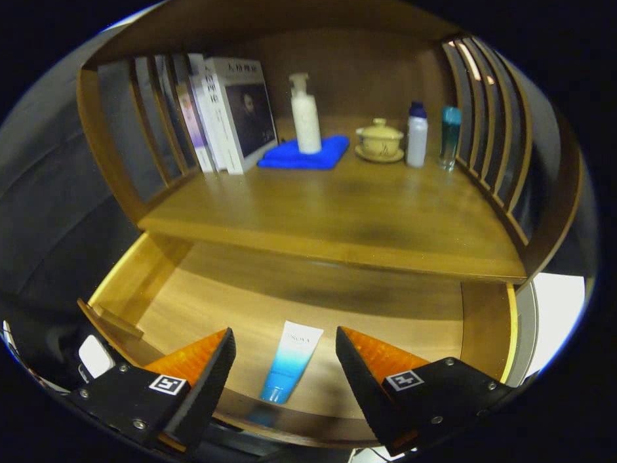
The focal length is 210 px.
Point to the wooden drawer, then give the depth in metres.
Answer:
[144,285], 0.264 metres

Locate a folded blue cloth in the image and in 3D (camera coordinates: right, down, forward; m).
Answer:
[305, 161], at (-0.003, -0.138, 0.350)

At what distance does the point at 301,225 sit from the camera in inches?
9.04

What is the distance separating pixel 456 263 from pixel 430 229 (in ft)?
0.175

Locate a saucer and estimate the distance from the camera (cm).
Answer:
(376, 159), 33.7 cm

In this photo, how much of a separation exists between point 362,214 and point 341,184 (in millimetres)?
81

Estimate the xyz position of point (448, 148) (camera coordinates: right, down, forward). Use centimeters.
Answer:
(26.1, -17.4, 30.2)

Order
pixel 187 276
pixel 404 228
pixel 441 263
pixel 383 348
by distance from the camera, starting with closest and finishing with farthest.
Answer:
1. pixel 383 348
2. pixel 441 263
3. pixel 404 228
4. pixel 187 276

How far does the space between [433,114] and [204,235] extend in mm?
494

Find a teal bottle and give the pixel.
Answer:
(450, 137)

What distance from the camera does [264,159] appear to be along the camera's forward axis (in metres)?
0.377

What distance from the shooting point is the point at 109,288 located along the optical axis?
7.73 inches

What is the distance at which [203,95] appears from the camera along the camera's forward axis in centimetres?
26.1

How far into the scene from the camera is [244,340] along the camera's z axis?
0.226 metres

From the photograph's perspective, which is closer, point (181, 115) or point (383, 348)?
point (383, 348)

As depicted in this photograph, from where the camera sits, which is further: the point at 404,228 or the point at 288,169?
the point at 288,169

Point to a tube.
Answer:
[291,361]

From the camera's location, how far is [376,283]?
0.941 feet

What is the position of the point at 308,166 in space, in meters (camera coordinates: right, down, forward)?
(0.002, -0.124, 0.347)

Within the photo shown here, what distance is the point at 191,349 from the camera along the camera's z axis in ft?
0.311

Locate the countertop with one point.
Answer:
(341,213)

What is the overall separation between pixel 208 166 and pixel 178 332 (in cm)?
36.2

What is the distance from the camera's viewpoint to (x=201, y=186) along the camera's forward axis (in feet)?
1.136
